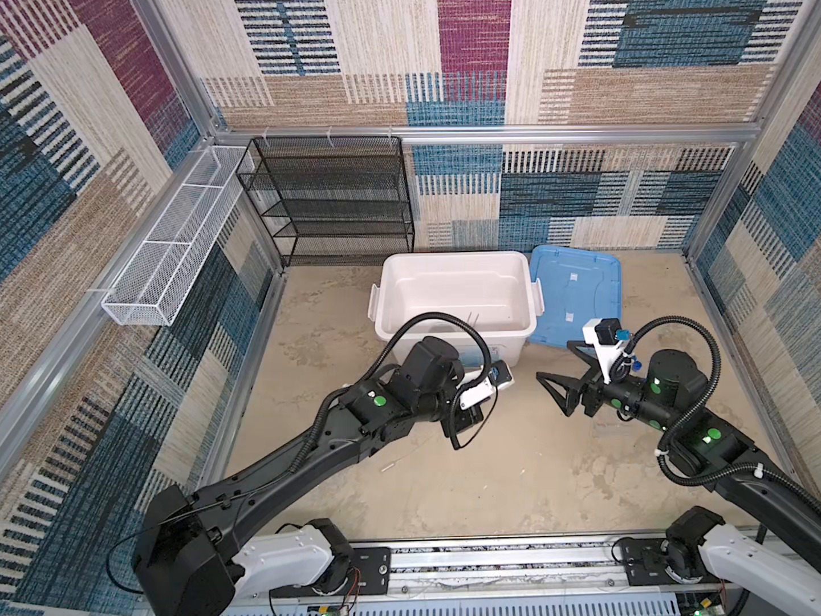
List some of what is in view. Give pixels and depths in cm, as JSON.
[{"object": "clear glass stirring rod", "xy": [391, 465], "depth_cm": 86.1}, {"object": "black wire shelf rack", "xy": [317, 198], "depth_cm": 111.7}]
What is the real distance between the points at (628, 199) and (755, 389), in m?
0.56
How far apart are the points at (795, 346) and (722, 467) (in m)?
0.54
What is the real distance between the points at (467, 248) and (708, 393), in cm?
82.7
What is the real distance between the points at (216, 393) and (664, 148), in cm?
118.0
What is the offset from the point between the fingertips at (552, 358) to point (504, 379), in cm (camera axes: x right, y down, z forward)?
-8.7, 1.8, -8.9
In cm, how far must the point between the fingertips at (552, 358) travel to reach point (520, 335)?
15.3
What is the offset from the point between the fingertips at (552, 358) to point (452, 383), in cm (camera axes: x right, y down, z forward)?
-16.7, 3.4, -4.2
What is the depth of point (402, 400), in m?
0.58
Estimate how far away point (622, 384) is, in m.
0.64
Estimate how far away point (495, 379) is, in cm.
63.7
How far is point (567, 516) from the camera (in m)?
0.80
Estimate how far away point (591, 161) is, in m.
1.07
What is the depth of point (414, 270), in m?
1.02
